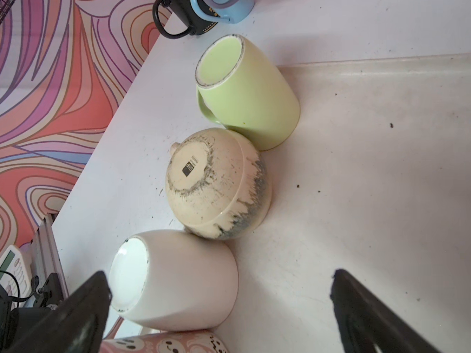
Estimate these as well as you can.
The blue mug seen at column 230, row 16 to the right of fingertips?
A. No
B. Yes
B. Yes
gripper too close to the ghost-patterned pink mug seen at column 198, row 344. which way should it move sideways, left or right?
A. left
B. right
B. right
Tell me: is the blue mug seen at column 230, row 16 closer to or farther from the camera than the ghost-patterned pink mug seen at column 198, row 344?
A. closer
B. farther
B. farther
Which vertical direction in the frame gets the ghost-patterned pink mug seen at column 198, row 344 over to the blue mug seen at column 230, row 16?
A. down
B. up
B. up
